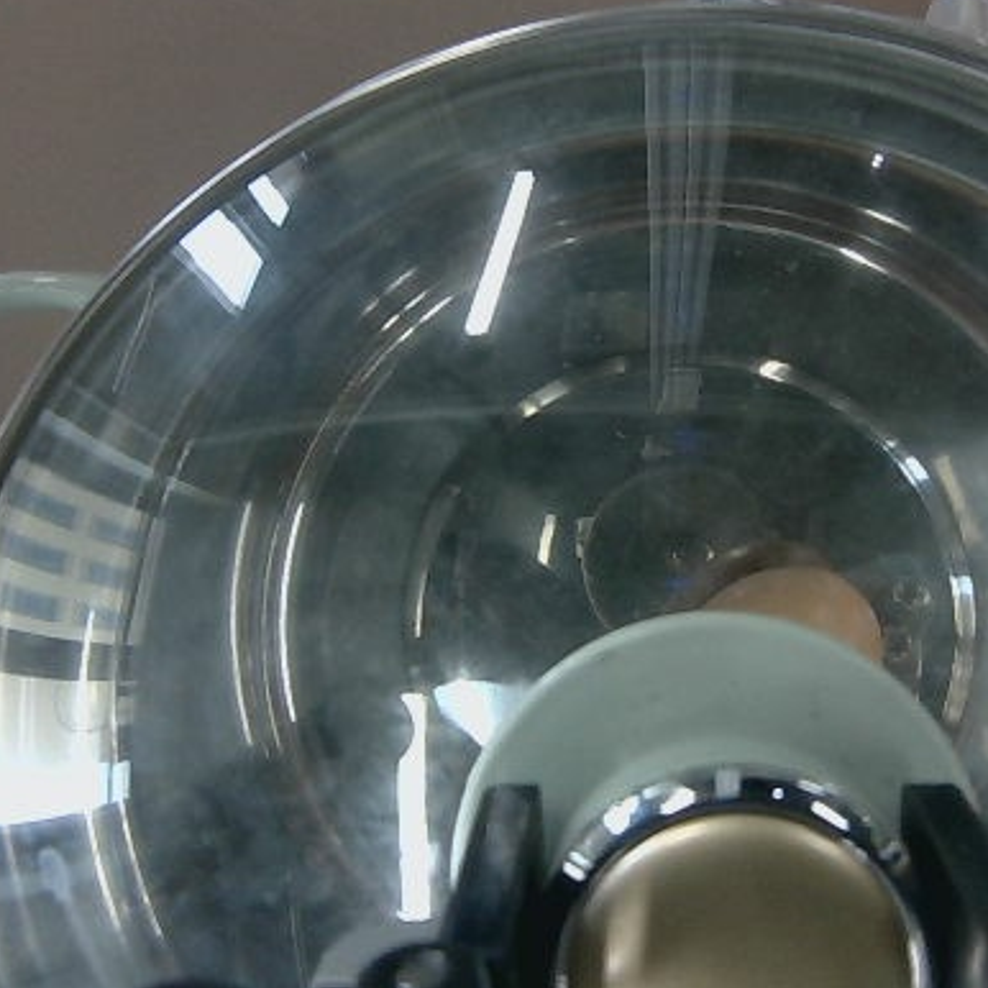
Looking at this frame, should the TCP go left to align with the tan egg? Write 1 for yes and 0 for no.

0

